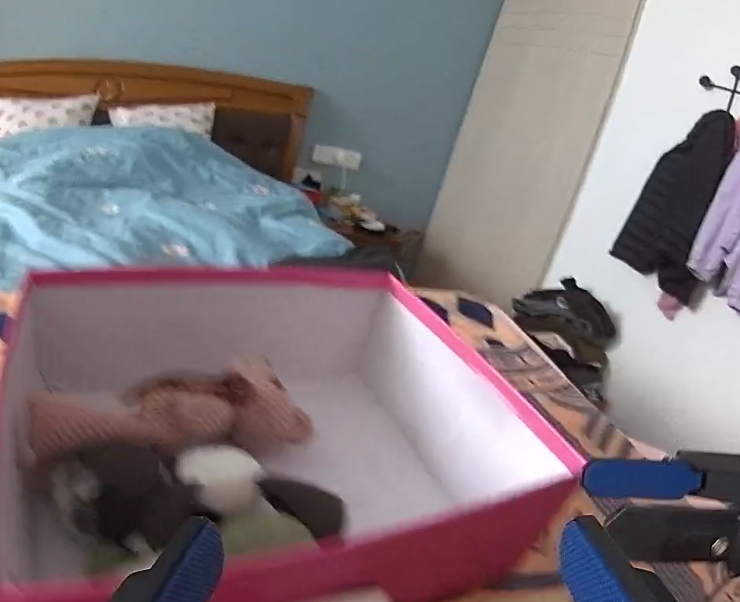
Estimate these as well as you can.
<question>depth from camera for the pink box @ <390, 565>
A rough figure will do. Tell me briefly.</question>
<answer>The depth of the pink box @ <390, 565> is 0.2 metres.</answer>
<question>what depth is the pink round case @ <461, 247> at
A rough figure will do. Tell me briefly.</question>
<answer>No pink round case in view, so I can't say.</answer>
